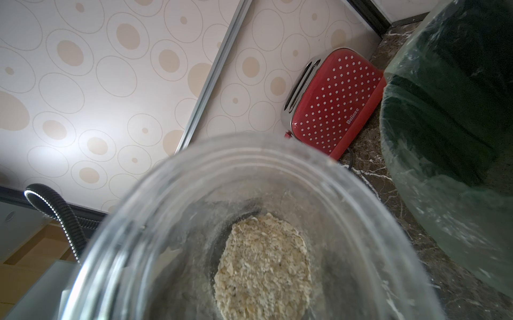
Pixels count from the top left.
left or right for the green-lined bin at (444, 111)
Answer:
right
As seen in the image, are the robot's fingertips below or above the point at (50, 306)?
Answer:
above
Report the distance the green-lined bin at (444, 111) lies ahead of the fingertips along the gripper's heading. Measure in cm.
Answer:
14 centimeters
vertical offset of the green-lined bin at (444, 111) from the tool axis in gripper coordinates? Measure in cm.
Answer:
up: 4 centimeters
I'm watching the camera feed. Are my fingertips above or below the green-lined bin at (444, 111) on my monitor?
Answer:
below
